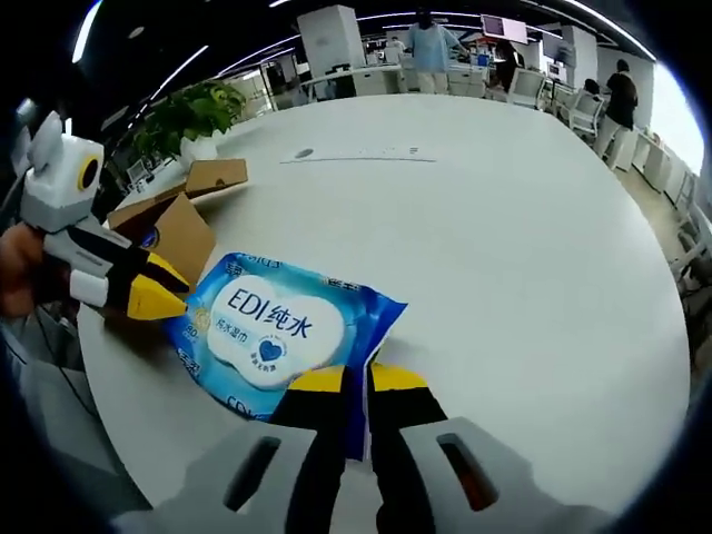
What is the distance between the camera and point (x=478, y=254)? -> About 19.7 centimeters
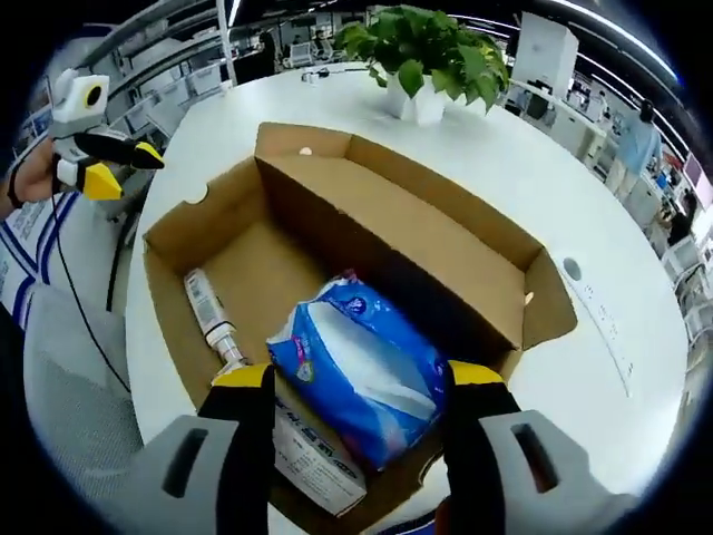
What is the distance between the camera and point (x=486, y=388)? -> About 7.0 centimeters
